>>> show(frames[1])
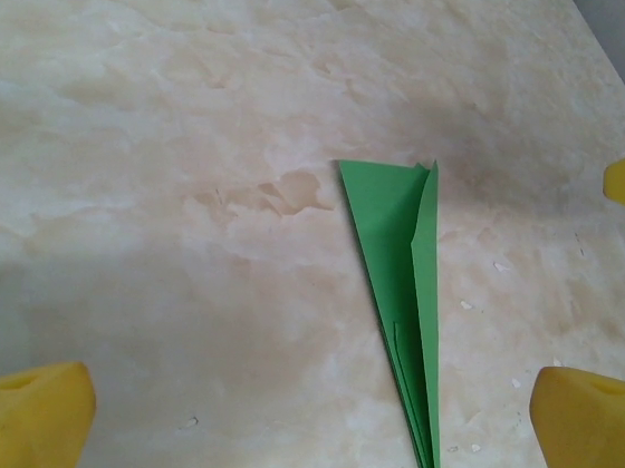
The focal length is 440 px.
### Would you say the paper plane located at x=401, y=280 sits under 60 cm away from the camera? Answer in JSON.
{"value": true}

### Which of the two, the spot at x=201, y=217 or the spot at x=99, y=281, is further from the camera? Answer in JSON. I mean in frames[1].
{"value": "spot at x=201, y=217"}

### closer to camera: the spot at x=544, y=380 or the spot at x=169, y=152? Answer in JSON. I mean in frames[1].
{"value": "spot at x=544, y=380"}

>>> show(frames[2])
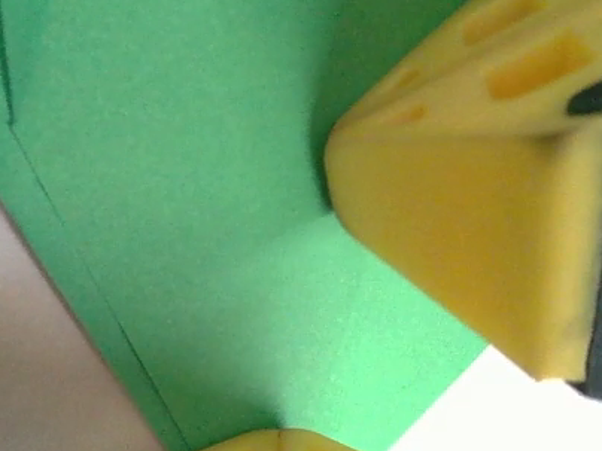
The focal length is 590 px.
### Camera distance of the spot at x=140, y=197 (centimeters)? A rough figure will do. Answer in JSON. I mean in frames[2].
{"value_cm": 7}

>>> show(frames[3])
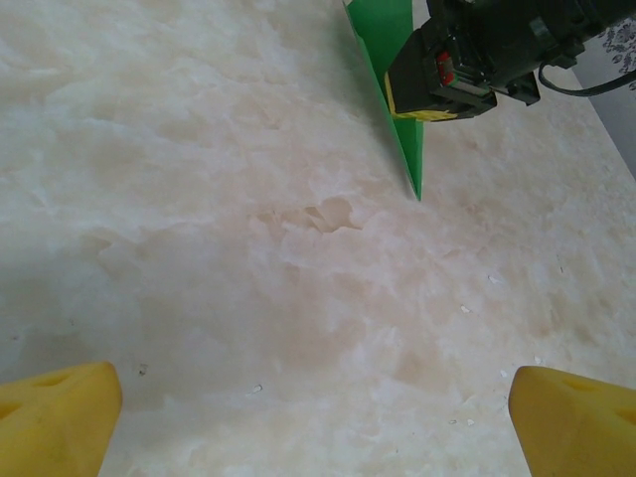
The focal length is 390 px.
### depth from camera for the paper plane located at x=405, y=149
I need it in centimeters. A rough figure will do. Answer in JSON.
{"value_cm": 32}

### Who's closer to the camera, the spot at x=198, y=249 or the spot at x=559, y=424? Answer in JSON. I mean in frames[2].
{"value": "spot at x=198, y=249"}

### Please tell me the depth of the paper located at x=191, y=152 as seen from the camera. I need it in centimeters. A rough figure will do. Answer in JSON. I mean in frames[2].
{"value_cm": 7}

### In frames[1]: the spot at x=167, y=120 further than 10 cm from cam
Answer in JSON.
{"value": true}

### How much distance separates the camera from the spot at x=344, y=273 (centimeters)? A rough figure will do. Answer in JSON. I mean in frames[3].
{"value_cm": 26}

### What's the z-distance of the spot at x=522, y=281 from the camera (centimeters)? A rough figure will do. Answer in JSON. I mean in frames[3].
{"value_cm": 35}

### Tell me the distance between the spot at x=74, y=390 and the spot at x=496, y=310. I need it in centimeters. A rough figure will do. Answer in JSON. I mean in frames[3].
{"value_cm": 31}

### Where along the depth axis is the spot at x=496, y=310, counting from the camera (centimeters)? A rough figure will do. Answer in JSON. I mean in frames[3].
{"value_cm": 32}

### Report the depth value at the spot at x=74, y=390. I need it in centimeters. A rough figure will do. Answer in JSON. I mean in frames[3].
{"value_cm": 8}

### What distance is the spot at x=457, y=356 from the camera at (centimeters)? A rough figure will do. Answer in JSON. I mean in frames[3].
{"value_cm": 28}

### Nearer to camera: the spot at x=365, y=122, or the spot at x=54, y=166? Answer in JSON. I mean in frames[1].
{"value": "spot at x=54, y=166"}

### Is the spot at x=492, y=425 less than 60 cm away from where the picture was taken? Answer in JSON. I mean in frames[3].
{"value": true}

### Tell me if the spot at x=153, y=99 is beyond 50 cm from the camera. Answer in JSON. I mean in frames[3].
{"value": false}

